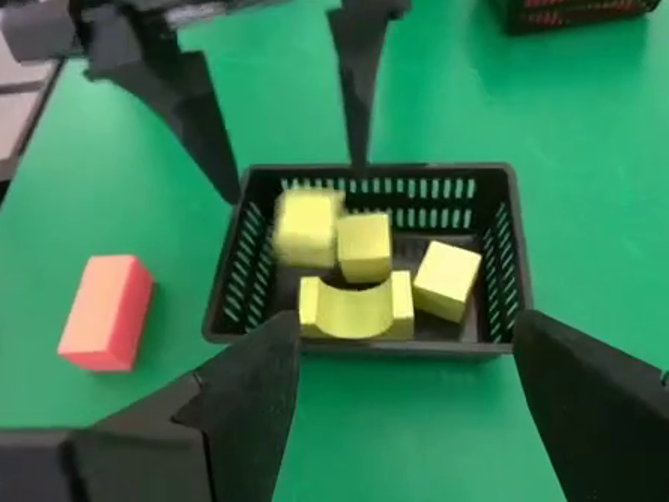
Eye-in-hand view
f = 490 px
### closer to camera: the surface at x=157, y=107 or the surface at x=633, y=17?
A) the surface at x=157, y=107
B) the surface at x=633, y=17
A) the surface at x=157, y=107

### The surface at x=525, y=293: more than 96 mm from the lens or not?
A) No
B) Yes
B) Yes

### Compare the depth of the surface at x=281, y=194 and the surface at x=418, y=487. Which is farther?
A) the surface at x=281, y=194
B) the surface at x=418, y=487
A) the surface at x=281, y=194

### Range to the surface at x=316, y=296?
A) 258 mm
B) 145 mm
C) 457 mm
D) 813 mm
A) 258 mm

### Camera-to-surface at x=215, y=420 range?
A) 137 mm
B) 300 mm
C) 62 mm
C) 62 mm

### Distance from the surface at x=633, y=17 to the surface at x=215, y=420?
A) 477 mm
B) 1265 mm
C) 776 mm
A) 477 mm

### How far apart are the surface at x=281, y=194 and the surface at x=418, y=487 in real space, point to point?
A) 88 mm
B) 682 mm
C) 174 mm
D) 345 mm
C) 174 mm

